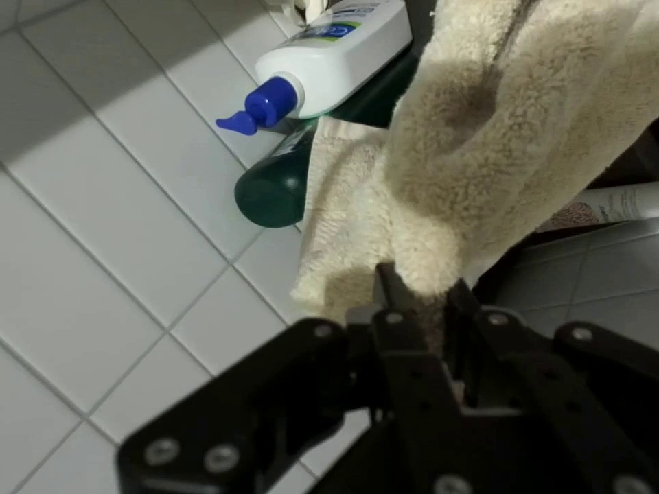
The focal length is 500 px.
> How much distance separates the camera from pixel (12, 369)? A rough figure will do. Reply in plain English.
Pixel (12, 369) has a depth from the camera of 30 cm.
> Who is nearer to the camera, pixel (554, 51) or pixel (316, 33)? Reply in plain English.
Between pixel (554, 51) and pixel (316, 33), the lens is nearest to pixel (554, 51).
> How far from the camera would you say pixel (106, 359) is? A rough figure will do. Reply in plain English.
The depth at pixel (106, 359) is 33 cm.
> Please tell me the depth of pixel (388, 349) as seen from the camera. A rough figure will do. Reply in plain English.
Measured from the camera, pixel (388, 349) is 11 cm away.
> How far back from the lens is pixel (247, 248)? A rough figure will do. Reply in plain English.
Pixel (247, 248) appears at a camera distance of 41 cm.
> Does the gap between the lens and pixel (29, 422) exceed 60 cm? Write 1 for yes and 0 for no.
0
> Give the 3D distance separating pixel (29, 422) and pixel (554, 51). A rough figure will do. Reply in plain English.
Pixel (29, 422) and pixel (554, 51) sit about 33 cm from each other.
> Estimate the distance that separates pixel (12, 369) and pixel (388, 349). A rough figure will do. Reply in plain English.
Pixel (388, 349) lies at a distance from pixel (12, 369) of about 28 cm.
